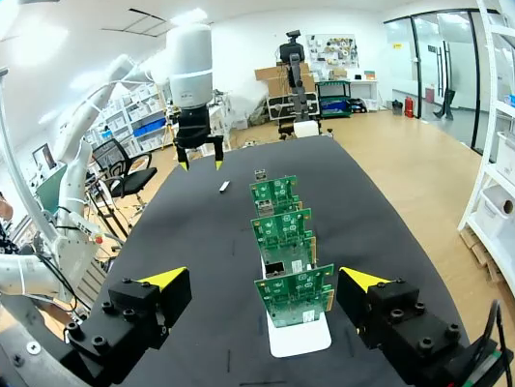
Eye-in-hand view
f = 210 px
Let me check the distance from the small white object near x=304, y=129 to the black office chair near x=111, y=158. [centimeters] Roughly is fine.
~227 centimeters
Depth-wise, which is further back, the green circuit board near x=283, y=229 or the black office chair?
The farther one is the black office chair.
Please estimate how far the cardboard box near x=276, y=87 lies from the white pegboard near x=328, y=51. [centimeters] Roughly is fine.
Estimated: 144 centimeters.
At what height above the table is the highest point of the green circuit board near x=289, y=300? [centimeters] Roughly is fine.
It reaches 14 centimeters.
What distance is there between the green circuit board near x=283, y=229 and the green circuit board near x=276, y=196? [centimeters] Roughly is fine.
My estimate is 7 centimeters.
